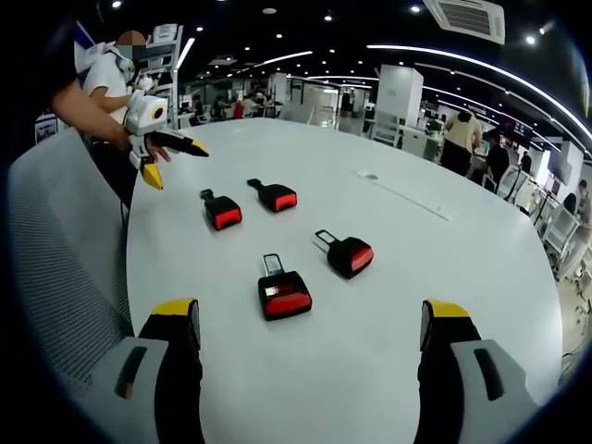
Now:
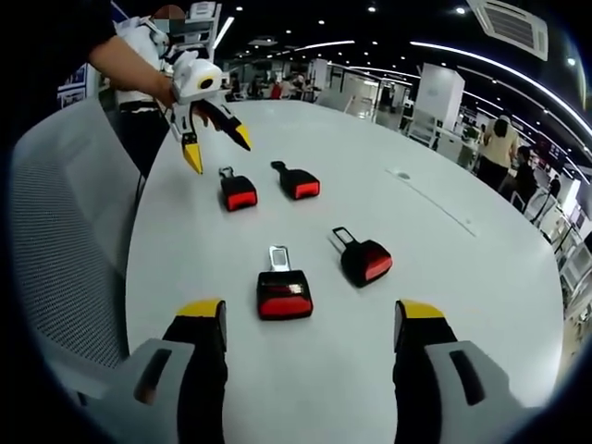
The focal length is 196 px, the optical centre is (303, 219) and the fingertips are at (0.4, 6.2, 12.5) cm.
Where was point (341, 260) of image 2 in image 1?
[328, 258]
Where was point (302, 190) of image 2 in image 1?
[281, 202]
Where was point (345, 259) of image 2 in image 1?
[331, 257]
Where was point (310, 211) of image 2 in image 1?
[291, 220]
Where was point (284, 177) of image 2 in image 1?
[262, 192]
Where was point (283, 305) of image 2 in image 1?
[286, 303]
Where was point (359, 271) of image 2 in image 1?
[345, 265]
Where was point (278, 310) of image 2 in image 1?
[282, 308]
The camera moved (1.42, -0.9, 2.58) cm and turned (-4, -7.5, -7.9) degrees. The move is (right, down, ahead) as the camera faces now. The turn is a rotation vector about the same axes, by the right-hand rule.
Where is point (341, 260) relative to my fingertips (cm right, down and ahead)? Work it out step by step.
Match in image 1: (328, 258)
Lens distortion: too large to triangulate
Depth by eye ≈ 22.7 cm
Right of the camera ≈ 4.6 cm
Down from the camera ≈ 4.8 cm
From the fingertips = (right, down, depth) - fingertips = (4.6, 4.8, 22.7) - (0.4, 6.2, 12.5) = (4.2, -1.4, 10.2) cm
Would closing now pinch that exact spot? no
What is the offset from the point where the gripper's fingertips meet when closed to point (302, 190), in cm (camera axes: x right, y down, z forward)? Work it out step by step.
Match in image 1: (281, 202)
Lens distortion: small
Corrected for the turn = (281, 202) rotated by (4, 7.5, 7.9) degrees = (310, 187)
Shift in x = 310 - 302 = 8 px, too small to triangulate
Depth by eye ≈ 32.5 cm
Right of the camera = (x - centre x) · depth / focal length = (302 - 303) · 32.5 / 196 = -0.2 cm
Down from the camera = (y - centre y) · depth / focal length = (190 - 219) · 32.5 / 196 = -4.8 cm
From the fingertips = (right, down, depth) - fingertips = (-0.2, -4.8, 32.5) - (0.4, 6.2, 12.5) = (-0.6, -11.0, 20.0) cm
Would closing now pinch that exact spot? no
